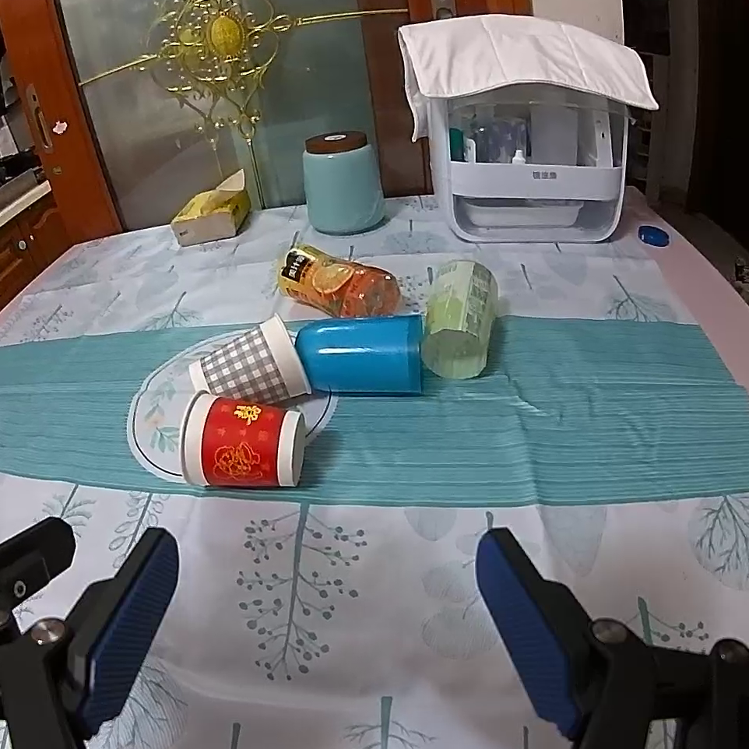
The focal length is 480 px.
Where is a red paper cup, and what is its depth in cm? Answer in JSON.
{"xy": [240, 444], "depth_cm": 31.2}
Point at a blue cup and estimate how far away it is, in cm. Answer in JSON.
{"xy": [366, 353], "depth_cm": 36.4}
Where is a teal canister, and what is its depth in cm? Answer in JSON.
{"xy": [340, 163], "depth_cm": 57.7}
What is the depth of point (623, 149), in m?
0.45
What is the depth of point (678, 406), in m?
0.34
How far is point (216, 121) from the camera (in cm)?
72.0
